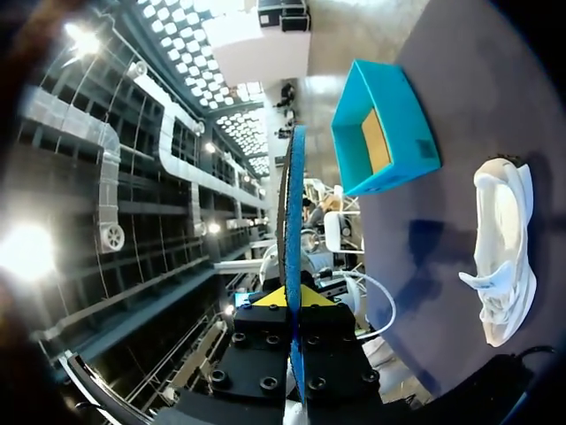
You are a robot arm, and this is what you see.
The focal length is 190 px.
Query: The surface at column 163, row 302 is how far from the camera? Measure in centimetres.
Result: 392 centimetres
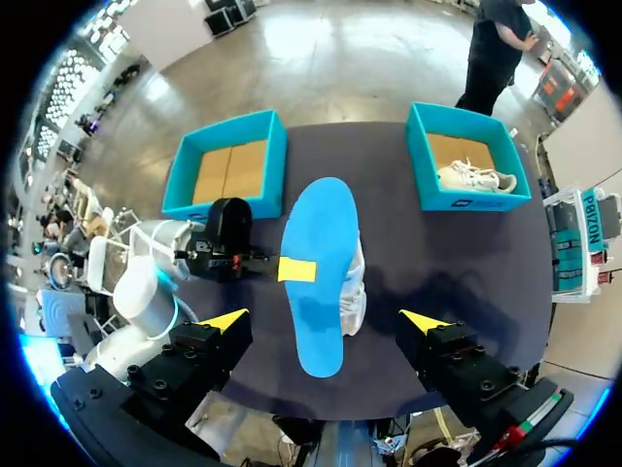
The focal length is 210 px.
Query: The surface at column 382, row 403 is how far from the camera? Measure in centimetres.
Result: 45 centimetres
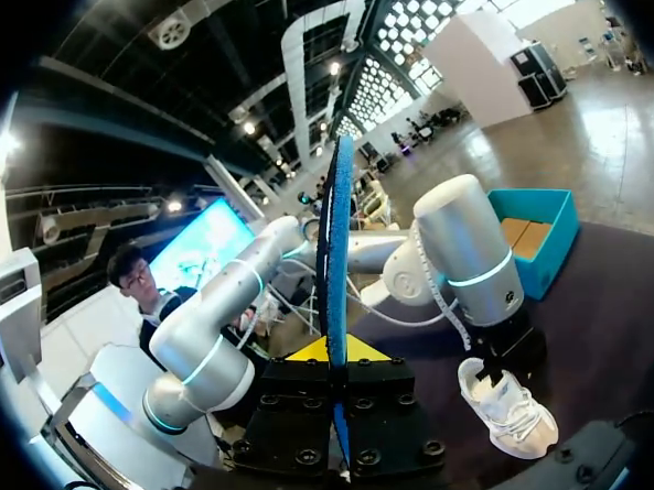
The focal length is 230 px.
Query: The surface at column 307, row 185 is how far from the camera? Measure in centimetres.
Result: 759 centimetres
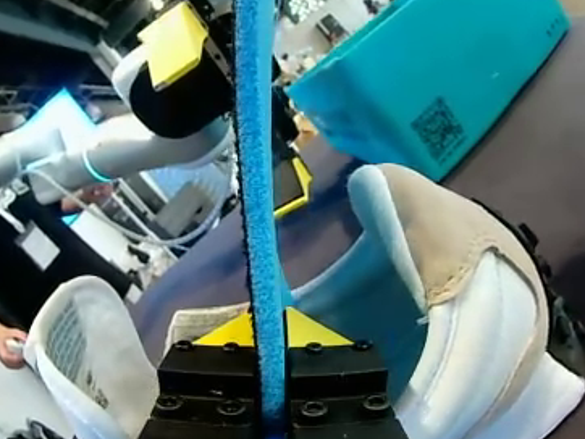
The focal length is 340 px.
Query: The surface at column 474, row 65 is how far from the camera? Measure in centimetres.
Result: 26 centimetres
